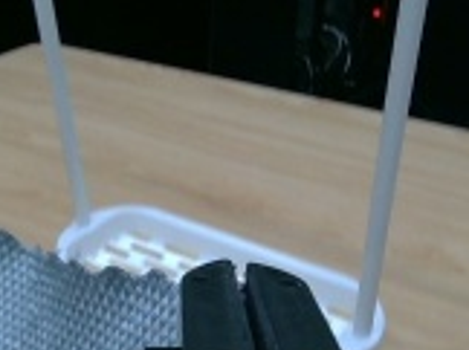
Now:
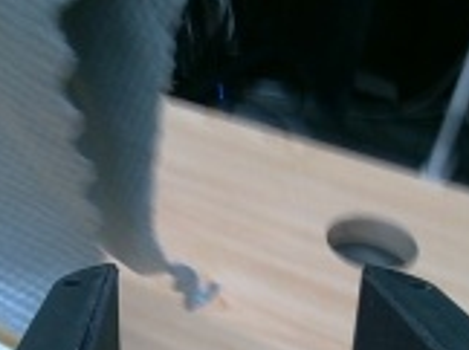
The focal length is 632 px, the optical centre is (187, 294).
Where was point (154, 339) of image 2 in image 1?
[406, 297]
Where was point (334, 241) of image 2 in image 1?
out of view
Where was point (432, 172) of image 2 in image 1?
out of view
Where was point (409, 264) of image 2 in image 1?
out of view
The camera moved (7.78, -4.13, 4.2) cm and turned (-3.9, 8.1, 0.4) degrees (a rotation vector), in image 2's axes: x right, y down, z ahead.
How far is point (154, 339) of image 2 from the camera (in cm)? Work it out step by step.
Match in image 1: (406, 297)
Lens distortion: small
With the camera's turn undone = (406, 297) rotated by (3.9, -8.1, -0.4) degrees = (310, 253)
Parallax in x = 310 - 154 = 156 px
Pixels from centre = 310 - 187 = 123 px
Depth = (focal length * move right - pixels from centre * move ahead) / parallax = (632 * 7.78 - 123 * 4.2) / 156 = (4916.96 - 516.6) / 156 = 4400.36 / 156 = 28.2 cm
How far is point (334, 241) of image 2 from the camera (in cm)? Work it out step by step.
Match in image 1: out of view, so can't triangulate
Depth by eye ~ 34.3 cm
